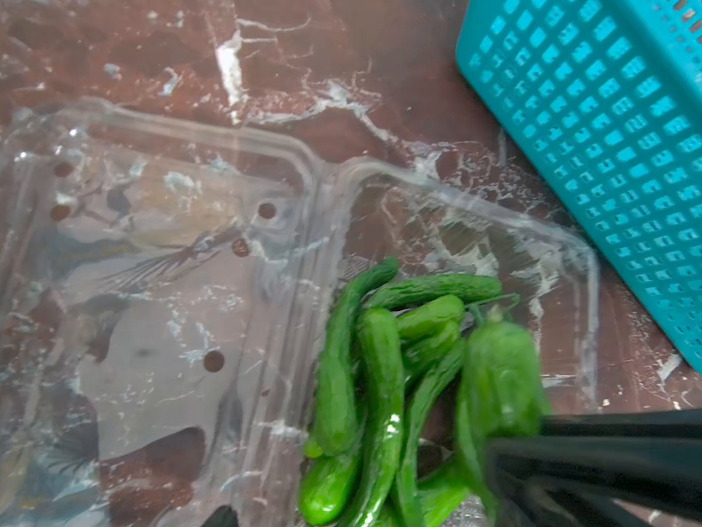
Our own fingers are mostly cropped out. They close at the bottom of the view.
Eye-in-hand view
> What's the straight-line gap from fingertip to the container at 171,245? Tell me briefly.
About 5.7 inches from the container at 171,245.
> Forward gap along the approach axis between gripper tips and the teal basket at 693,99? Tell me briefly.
Approximately 4.5 inches.
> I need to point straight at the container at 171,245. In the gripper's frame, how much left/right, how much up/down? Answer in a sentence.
To line the gripper up with the container at 171,245 in its own frame, it should move 3.6 inches left and 1.3 inches up.
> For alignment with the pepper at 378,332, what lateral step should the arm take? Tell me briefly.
About 0.2 inches right.
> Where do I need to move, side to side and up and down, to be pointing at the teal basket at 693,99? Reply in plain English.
Needs 5.5 inches right and 3.6 inches up to point at the teal basket at 693,99.
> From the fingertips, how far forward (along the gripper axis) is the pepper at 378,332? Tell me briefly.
2.8 inches.
